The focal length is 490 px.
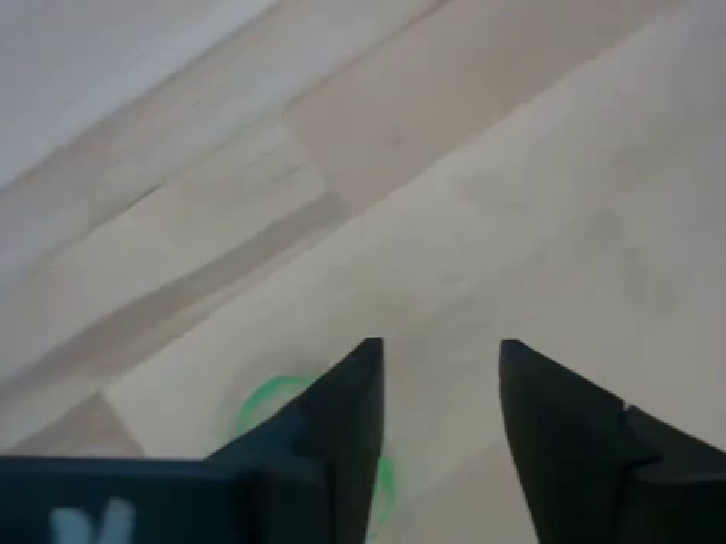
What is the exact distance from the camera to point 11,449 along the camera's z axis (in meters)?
0.164

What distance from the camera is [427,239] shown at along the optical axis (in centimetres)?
17.3

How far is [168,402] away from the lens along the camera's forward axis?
16.7cm

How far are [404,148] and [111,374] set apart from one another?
0.417ft

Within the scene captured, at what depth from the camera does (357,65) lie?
177 mm

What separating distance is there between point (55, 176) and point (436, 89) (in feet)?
0.448

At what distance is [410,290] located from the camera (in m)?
0.172

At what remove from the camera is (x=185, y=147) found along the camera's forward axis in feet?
0.569

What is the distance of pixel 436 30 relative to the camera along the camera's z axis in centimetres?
17.9

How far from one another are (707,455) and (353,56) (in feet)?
0.534

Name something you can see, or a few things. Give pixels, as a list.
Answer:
- green band (269, 408)

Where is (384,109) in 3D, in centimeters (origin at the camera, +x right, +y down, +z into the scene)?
(0.8, -5.8, 17.6)

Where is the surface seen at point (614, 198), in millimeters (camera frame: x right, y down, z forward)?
(93, -27, 176)

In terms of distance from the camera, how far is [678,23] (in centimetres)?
18.1

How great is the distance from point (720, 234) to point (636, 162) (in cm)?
4.2
